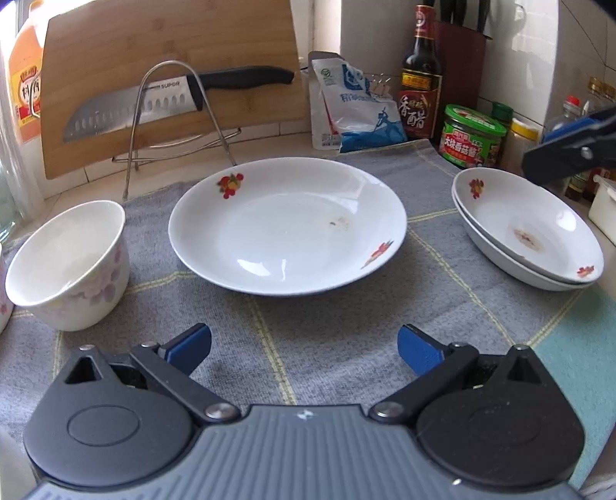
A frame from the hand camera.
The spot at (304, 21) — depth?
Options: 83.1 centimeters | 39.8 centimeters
39.8 centimeters
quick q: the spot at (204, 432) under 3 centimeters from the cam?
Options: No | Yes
No
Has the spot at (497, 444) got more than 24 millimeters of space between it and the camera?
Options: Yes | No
Yes
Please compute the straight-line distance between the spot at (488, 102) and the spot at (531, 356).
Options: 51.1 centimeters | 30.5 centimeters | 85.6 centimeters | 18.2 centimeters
51.1 centimeters
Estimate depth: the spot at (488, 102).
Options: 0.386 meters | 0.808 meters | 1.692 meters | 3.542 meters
0.386 meters
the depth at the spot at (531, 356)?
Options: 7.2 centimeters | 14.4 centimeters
7.2 centimeters
